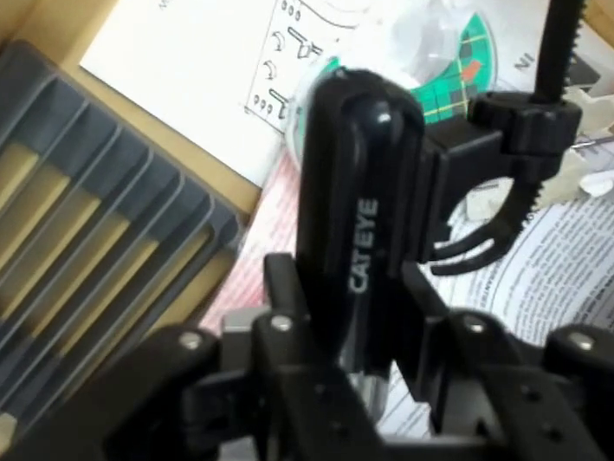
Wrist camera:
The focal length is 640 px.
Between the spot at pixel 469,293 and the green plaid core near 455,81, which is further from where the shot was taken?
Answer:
the spot at pixel 469,293
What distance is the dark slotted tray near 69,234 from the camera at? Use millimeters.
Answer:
~280 mm
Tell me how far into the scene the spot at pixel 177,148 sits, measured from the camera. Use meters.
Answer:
~0.285 m
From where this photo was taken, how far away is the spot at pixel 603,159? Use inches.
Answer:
~12.5 in
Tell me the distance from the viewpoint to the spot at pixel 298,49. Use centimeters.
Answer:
~27.9 cm
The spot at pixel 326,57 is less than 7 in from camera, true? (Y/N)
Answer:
N
